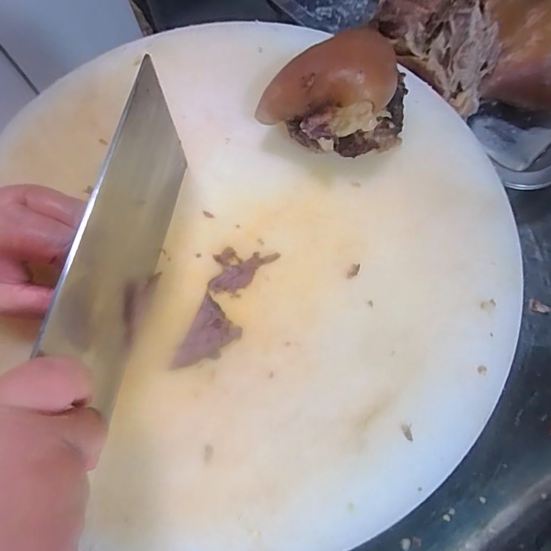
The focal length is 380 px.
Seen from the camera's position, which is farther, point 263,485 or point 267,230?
point 267,230

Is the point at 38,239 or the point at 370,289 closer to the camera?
the point at 38,239

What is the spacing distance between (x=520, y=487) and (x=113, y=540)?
10.56 inches

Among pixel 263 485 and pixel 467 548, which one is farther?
pixel 467 548

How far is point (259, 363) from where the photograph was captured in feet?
0.726

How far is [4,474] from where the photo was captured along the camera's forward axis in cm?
10.6

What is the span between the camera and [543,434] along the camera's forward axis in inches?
10.78

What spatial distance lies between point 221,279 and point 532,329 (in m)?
0.242

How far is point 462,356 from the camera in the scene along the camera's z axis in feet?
0.714

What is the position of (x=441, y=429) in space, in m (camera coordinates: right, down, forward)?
(0.090, 0.085, 0.205)

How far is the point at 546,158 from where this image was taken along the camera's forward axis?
1.141ft

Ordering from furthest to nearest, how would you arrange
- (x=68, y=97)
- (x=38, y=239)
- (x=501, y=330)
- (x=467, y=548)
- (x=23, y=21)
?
(x=23, y=21) → (x=68, y=97) → (x=467, y=548) → (x=501, y=330) → (x=38, y=239)

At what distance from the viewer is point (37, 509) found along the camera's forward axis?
107 mm

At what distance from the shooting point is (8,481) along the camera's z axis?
0.105 m

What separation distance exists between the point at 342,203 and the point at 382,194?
1.06 inches

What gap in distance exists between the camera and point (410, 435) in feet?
0.669

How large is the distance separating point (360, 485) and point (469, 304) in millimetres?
122

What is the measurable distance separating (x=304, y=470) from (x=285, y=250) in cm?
13.1

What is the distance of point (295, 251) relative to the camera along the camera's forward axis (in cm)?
24.6

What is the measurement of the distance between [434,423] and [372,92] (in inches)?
7.33

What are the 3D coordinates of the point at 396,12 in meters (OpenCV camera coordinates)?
(0.097, -0.211, 0.326)

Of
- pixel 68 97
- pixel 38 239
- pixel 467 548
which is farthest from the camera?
pixel 68 97

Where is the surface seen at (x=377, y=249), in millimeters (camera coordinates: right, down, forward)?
(64, -15, 243)
